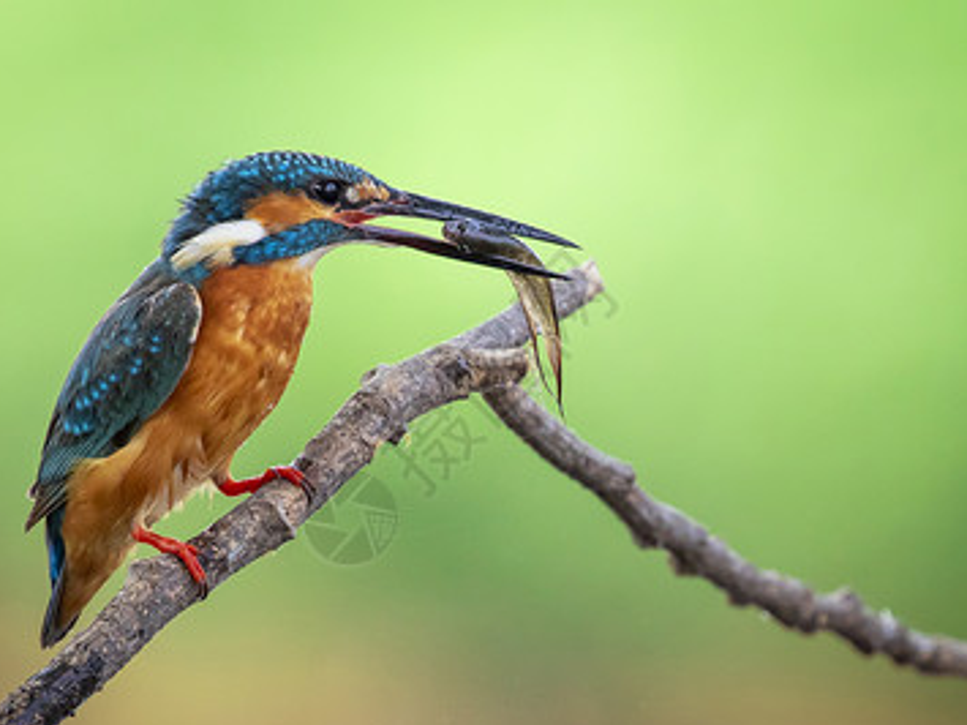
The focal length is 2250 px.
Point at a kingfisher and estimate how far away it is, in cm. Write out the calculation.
Pixel: (208, 358)
Endpoints: (44, 647), (366, 173)
Size in the image = sqrt((366 - 44)**2 + (647 - 173)**2) = 573 px
Actual size ~ 13.0 cm
Distance = focal length * actual size / size in the image = 2250 * 13.0 / 573 = 51.0 cm
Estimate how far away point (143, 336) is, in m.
0.51
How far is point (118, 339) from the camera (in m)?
0.51
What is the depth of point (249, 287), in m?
0.51
